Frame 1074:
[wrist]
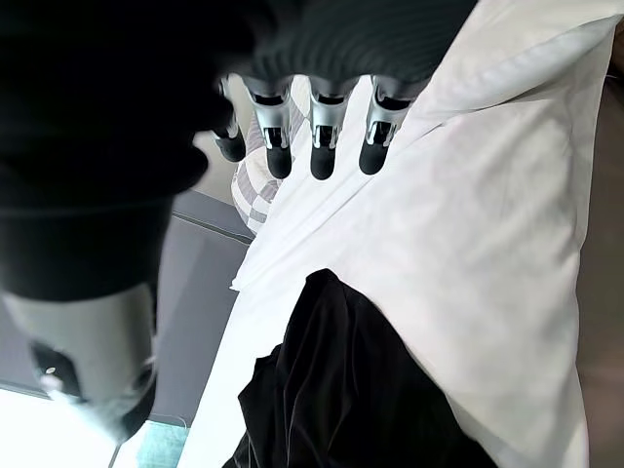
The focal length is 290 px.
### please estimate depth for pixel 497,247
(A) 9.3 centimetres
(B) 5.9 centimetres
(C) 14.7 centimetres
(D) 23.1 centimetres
(D)

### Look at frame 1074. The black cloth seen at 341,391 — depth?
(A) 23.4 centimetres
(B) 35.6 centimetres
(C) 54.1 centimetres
(A)

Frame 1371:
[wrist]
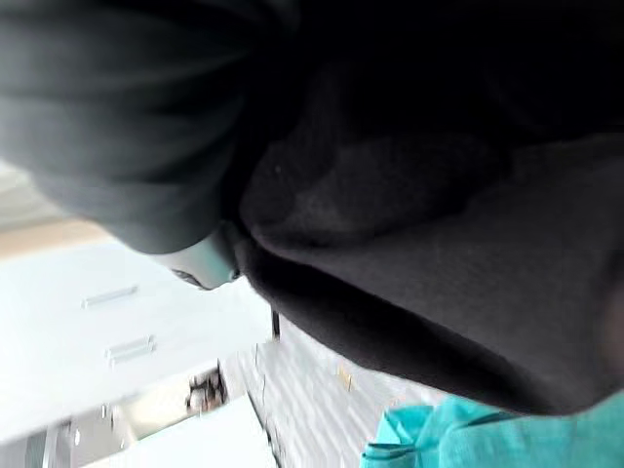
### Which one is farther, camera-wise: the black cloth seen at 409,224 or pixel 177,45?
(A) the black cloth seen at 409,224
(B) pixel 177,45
(A)

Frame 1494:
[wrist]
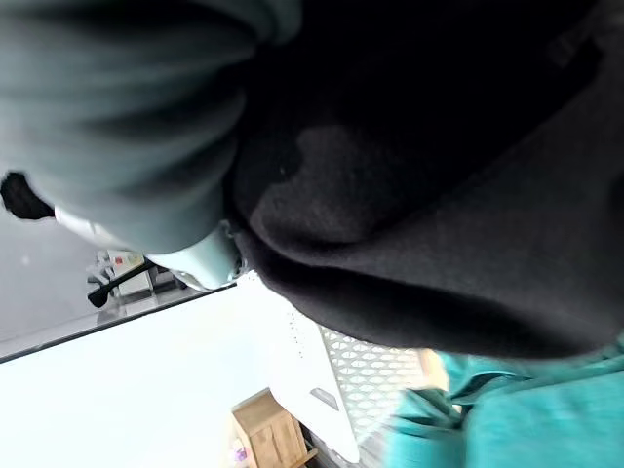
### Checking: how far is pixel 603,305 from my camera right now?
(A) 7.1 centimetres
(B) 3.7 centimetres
(A)

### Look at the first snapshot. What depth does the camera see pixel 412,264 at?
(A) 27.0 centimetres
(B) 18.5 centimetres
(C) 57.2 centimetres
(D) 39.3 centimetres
(A)

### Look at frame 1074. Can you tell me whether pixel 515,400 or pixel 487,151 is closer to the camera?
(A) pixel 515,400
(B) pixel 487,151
(A)

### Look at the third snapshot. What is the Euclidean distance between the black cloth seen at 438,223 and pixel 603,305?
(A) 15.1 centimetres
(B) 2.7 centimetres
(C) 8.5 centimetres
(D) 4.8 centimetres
(D)

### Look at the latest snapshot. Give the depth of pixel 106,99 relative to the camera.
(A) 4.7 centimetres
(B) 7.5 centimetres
(A)

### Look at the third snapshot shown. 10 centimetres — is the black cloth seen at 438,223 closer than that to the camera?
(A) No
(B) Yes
(B)

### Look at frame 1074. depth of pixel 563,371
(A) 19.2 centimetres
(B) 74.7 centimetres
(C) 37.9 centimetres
(A)

